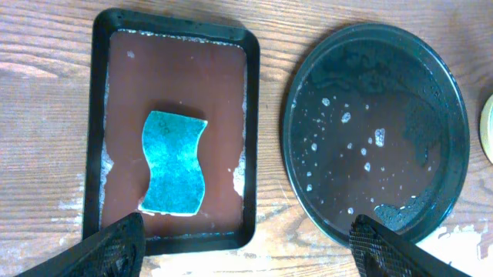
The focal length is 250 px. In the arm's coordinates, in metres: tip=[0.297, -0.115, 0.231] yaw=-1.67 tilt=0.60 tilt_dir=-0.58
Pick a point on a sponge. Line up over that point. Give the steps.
Sponge: at (173, 173)
Spot straight below the gripper: (192, 177)
Gap right in the image ~ -0.021 m
Gap up in the image ~ 0.006 m
Image right, in the arm's axes = (cos(yaw), sin(yaw)) = (cos(-1.67), sin(-1.67)) = (-0.099, -0.995)
Image up, in the arm's axes = (-sin(yaw), cos(yaw)) = (0.995, -0.099)
Move = gap right * image right + gap up * image up = -0.021 * (-0.099, -0.995) + 0.006 * (0.995, -0.099) = (0.008, 0.020) m
New position = tip + move = (0.297, -0.115) + (0.008, 0.020) = (0.305, -0.095) m
Length of the move = sqrt(0.008**2 + 0.020**2) = 0.022 m
Lined up before moving (within 0.02 m)? 0.022 >= 0.02, so no
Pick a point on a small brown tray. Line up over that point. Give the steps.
Small brown tray: at (122, 91)
Spot straight below the gripper: (192, 177)
Gap right in the image ~ -0.082 m
Gap up in the image ~ 0.101 m
Image right, in the arm's axes = (cos(yaw), sin(yaw)) = (cos(-1.67), sin(-1.67)) = (-0.099, -0.995)
Image up, in the arm's axes = (-sin(yaw), cos(yaw)) = (0.995, -0.099)
Move = gap right * image right + gap up * image up = -0.082 * (-0.099, -0.995) + 0.101 * (0.995, -0.099) = (0.109, 0.072) m
New position = tip + move = (0.297, -0.115) + (0.109, 0.072) = (0.406, -0.043) m
Length of the move = sqrt(0.109**2 + 0.072**2) = 0.131 m
Lined up before moving (within 0.02 m)? 0.131 >= 0.02, so no
